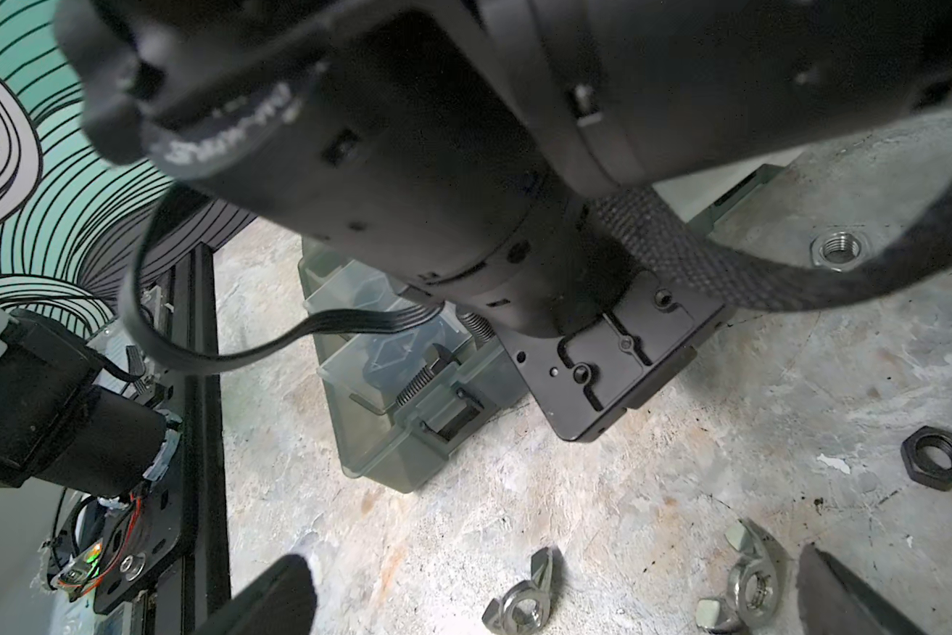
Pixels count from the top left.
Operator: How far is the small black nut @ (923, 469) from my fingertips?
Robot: About 0.155 m.
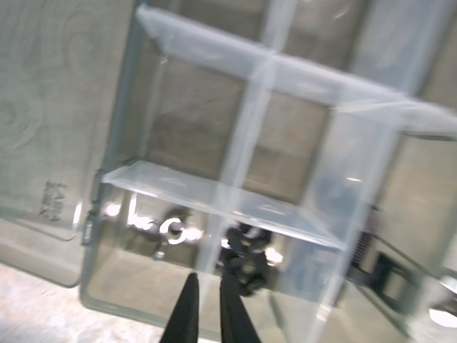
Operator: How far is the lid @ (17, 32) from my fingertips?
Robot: About 0.191 m.
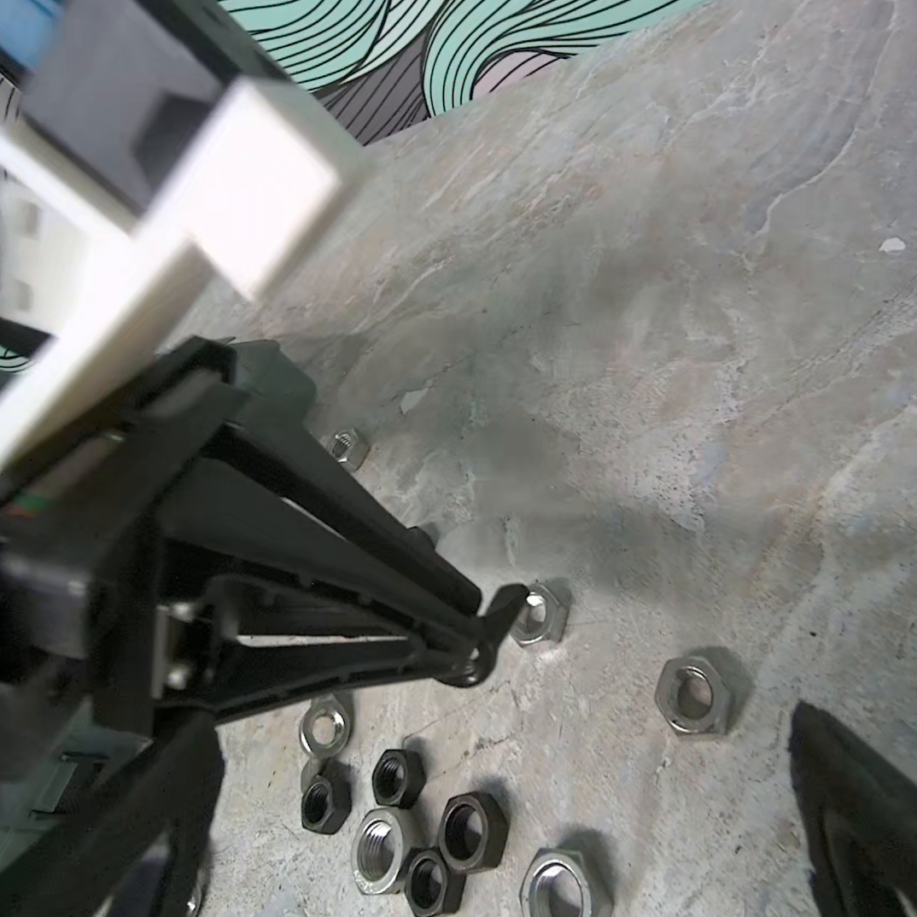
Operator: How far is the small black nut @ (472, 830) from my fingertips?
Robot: About 0.137 m.
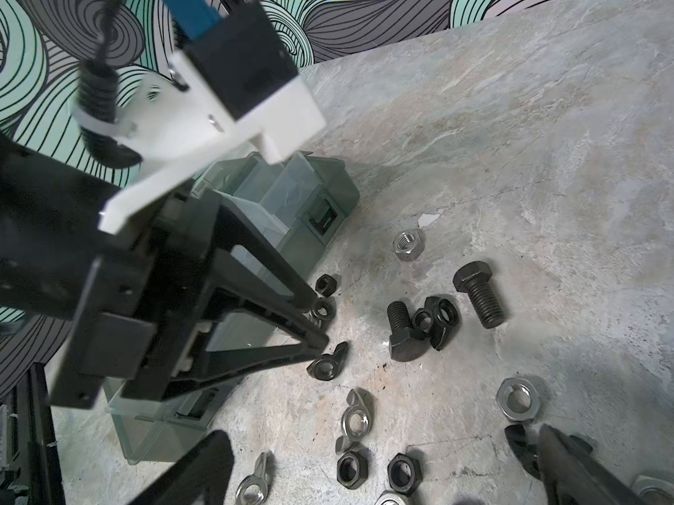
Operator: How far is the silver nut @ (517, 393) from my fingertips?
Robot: About 0.115 m.
